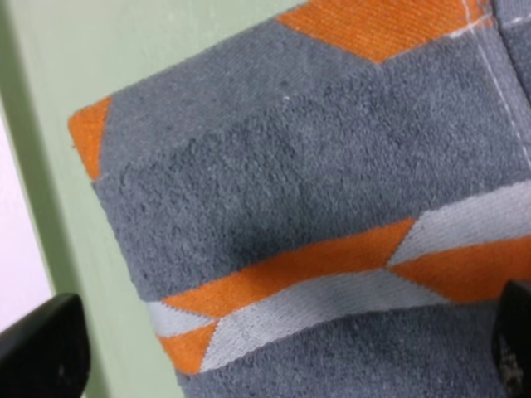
1. Going 2 cm along the direction the fingers point: short of the towel at pixel 314,191 still? Yes or no?
yes
2. To aim at the tray at pixel 46,165, where should the TCP go, across and up or down?
left 10.5 cm, up 0.1 cm
3. How far sideways must you move the gripper to be aligned with the towel at pixel 314,191?
right 1.1 cm
